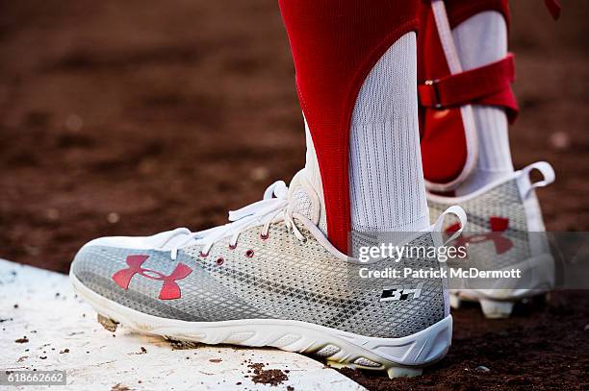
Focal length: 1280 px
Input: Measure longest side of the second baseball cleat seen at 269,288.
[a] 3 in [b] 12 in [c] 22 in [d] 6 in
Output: b
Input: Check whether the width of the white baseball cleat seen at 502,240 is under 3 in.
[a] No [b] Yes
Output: a
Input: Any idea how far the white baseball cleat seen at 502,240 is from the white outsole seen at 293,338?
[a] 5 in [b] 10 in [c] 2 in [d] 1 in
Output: b
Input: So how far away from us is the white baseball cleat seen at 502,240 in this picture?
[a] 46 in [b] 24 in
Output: a
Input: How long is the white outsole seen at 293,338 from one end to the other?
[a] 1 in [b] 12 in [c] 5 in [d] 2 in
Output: b
